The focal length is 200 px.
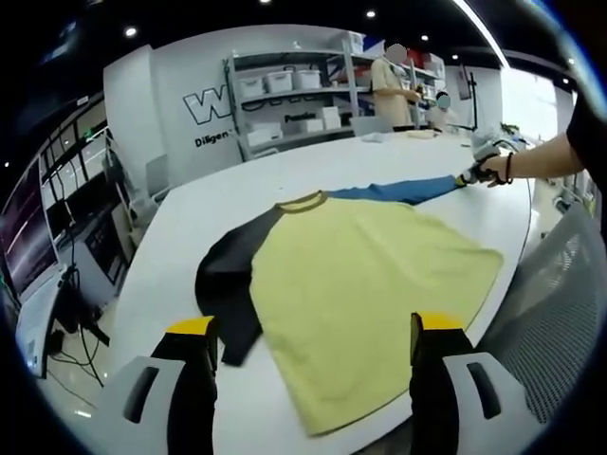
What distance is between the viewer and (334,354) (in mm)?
178

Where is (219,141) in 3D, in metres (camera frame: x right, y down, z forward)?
(-1.147, -1.119, 2.282)

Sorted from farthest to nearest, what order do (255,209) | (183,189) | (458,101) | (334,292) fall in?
(458,101), (183,189), (255,209), (334,292)

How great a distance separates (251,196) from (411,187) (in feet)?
1.488

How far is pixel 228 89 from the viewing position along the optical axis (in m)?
2.026

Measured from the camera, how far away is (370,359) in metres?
0.165

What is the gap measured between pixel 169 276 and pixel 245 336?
234mm

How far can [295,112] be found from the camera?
258.6 cm

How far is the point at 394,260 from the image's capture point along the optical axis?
0.279 metres

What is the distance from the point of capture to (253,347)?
0.649 feet

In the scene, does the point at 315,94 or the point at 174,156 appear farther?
the point at 315,94

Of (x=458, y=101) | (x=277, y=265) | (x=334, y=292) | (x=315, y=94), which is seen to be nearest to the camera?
(x=334, y=292)

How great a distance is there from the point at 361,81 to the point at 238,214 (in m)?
3.252

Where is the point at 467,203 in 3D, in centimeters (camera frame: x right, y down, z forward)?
(39.5, -6.0, 38.0)

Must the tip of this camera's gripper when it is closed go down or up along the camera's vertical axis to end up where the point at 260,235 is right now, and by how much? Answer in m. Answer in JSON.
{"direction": "up", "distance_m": 0.035}

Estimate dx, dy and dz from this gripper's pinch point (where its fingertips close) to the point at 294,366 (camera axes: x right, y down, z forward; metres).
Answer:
(-0.011, 0.093, 0.047)

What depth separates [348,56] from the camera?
1.893m

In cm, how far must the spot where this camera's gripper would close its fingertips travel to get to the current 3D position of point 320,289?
13.7

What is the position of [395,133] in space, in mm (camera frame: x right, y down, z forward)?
(707, -762, 1390)

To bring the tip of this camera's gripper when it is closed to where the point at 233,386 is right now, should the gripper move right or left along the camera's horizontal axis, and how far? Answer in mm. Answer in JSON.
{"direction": "left", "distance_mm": 76}

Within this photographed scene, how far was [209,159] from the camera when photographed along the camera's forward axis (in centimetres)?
230.8

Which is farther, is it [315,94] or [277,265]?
[315,94]

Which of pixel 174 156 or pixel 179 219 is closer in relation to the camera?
pixel 179 219

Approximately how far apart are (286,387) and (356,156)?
2.744ft

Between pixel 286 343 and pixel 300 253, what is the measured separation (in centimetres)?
15.6

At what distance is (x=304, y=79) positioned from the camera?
186.9 cm

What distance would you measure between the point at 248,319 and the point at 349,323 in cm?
12.2
